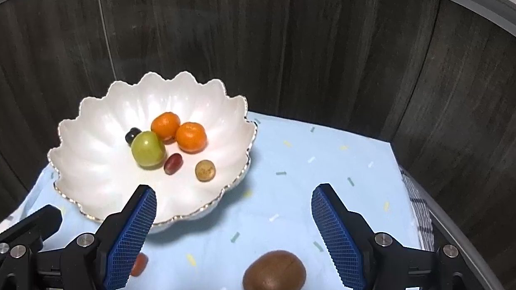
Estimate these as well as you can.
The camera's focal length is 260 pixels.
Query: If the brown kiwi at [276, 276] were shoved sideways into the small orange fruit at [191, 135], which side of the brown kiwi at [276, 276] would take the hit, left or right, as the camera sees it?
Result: left
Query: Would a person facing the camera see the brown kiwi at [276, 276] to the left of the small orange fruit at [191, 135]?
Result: yes
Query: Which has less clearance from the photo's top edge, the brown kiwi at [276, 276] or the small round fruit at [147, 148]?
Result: the small round fruit
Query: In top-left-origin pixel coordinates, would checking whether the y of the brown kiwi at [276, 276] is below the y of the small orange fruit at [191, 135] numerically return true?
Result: no
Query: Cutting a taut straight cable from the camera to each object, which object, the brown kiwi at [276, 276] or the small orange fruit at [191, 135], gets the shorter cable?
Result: the brown kiwi
